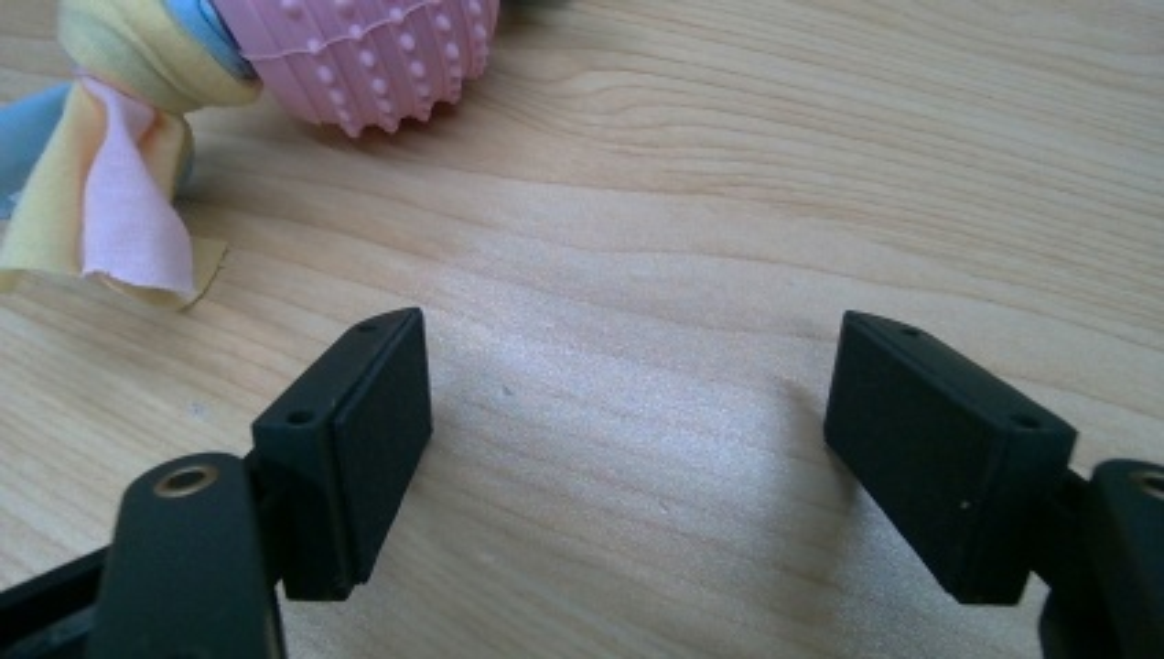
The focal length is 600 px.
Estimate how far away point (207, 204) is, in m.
0.13
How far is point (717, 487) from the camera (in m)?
0.10
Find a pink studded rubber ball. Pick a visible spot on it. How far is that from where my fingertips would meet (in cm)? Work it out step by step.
Where the fingertips would meet: at (628, 363), depth ~ 11.2 cm
Pink studded rubber ball: at (358, 61), depth ~ 10.6 cm
Ahead = object depth - fingertip depth = 10.6 - 11.2 = -0.6 cm
Right of the fingertips ~ -4.9 cm
Down from the fingertips ~ -5.4 cm
Straight-line distance = sqrt(ahead**2 + right**2 + down**2) = sqrt((-0.6)**2 + (-4.9)**2 + (-5.4)**2) = 7.3 cm
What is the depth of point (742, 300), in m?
0.12
